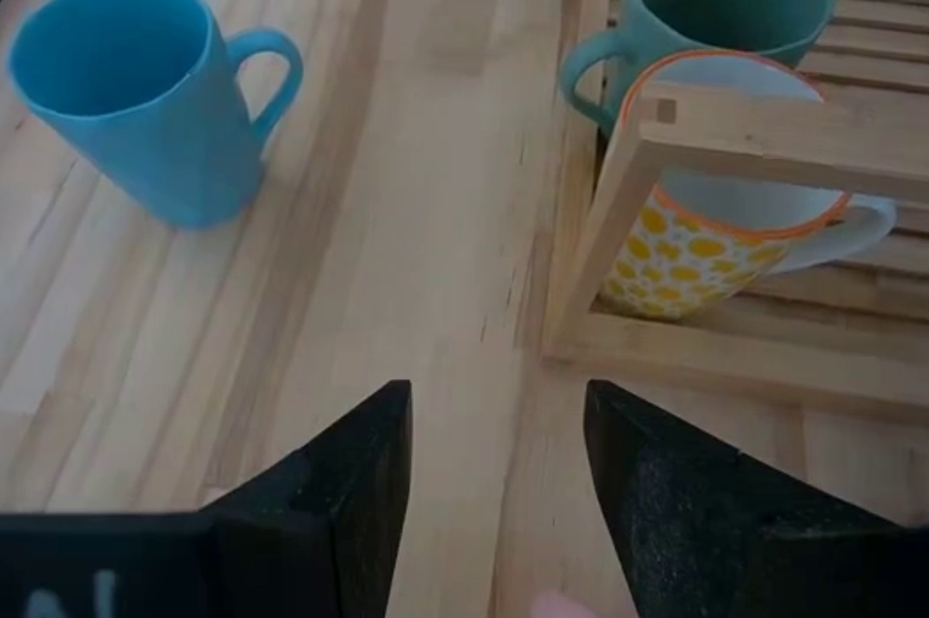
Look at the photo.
To close the horizontal gap between the yellow-dotted mug located at (x=725, y=228) and the gripper by moving only the yellow-dotted mug located at (x=725, y=228), should it be shifted right or left?
Answer: left
If the blue mug located at (x=124, y=62) were stacked directly on top of the handle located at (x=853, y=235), which way would the blue mug located at (x=124, y=62) have to shift sideways in the image: right or left?
Answer: right
Scanning upward from the bottom edge of the image, which of the blue mug located at (x=124, y=62) or the handle do you hit first?
Answer: the handle
If the blue mug located at (x=124, y=62) and the handle swapped places, would the blue mug located at (x=124, y=62) end up farther left in the picture?
Answer: no
If a banner gradually covered the image from the bottom up, which of the yellow-dotted mug located at (x=725, y=228) or the blue mug located at (x=124, y=62) would be hidden first?
Answer: the yellow-dotted mug
In a depth map coloured red for near and blue for far, would the blue mug located at (x=124, y=62) be bluer than the yellow-dotted mug located at (x=725, y=228)?
Answer: yes
